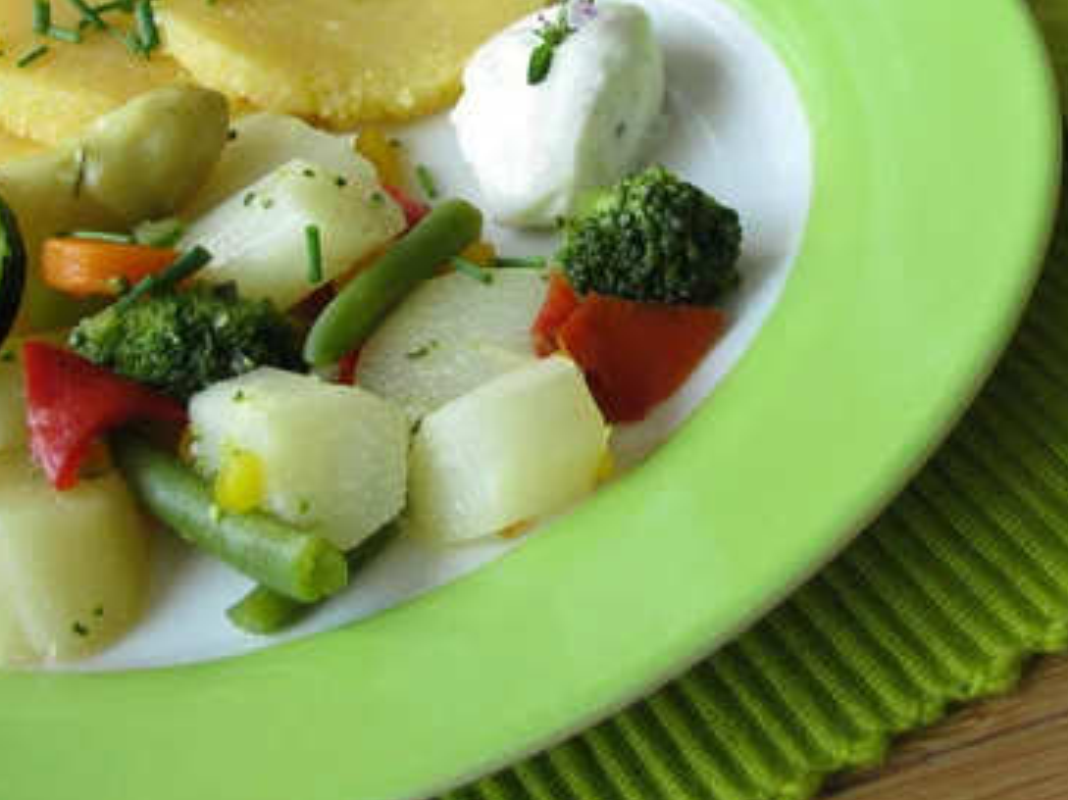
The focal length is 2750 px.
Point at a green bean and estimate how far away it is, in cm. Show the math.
Pixel: (230, 530)
Opposite edges: (110, 445), (339, 589)
Size in the image = √((339 - 110)² + (589 - 445)²) = 271 px
Actual size ≈ 4.0 cm
Distance = focal length · actual size / size in the image = 2750 · 4.0 / 271 = 40.6 cm
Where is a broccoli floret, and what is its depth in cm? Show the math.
Pixel: (189, 339)
Opposite edges: (72, 342), (295, 336)
Size in the image = √((295 - 72)² + (342 - 336)²) = 223 px
Actual size ≈ 3.5 cm
Distance = focal length · actual size / size in the image = 2750 · 3.5 / 223 = 43.2 cm
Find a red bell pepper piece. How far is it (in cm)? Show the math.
Pixel: (636, 351)
Opposite edges: (575, 363), (725, 327)
Size in the image = √((725 - 575)² + (363 - 327)²) = 154 px
Actual size ≈ 2.4 cm
Distance = focal length · actual size / size in the image = 2750 · 2.4 / 154 = 42.9 cm
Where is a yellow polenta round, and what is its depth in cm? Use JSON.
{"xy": [336, 13], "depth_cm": 53.3}
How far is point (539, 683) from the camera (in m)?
0.380
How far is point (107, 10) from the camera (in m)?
0.536
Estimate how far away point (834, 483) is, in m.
0.390
